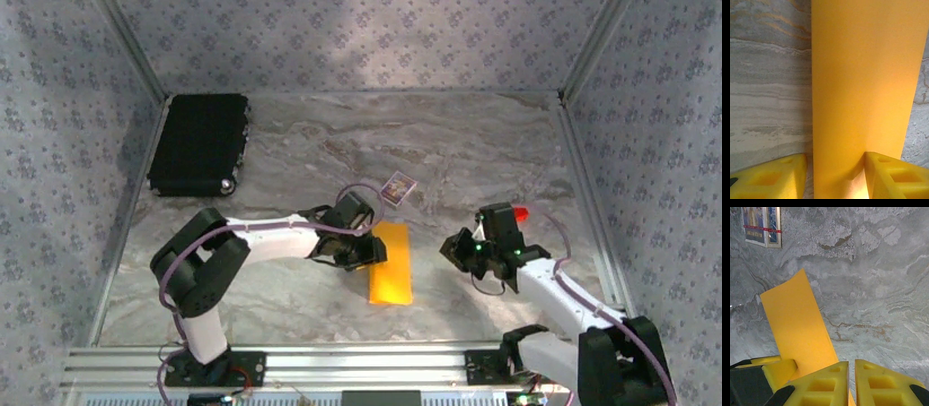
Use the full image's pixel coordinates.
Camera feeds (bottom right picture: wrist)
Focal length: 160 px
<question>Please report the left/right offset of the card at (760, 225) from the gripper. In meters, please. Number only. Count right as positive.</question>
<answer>-0.099</answer>
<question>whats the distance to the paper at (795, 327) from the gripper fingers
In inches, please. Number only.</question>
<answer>5.0</answer>
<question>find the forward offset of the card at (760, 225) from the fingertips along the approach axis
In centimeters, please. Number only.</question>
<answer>12.8</answer>
